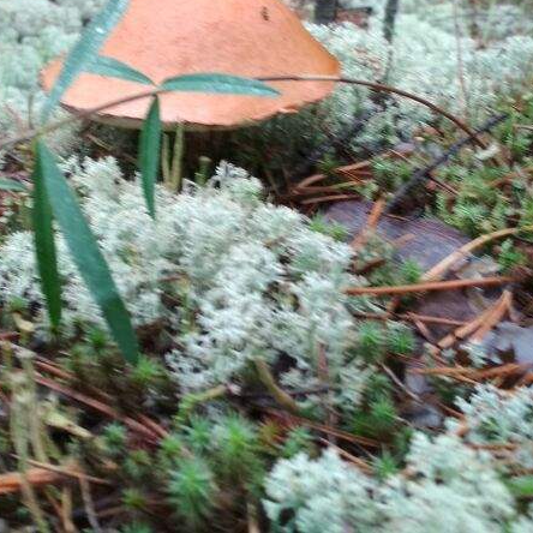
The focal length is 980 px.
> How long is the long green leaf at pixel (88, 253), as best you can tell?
In the real world, the longest dimension of the long green leaf at pixel (88, 253) is about 6.8 cm.
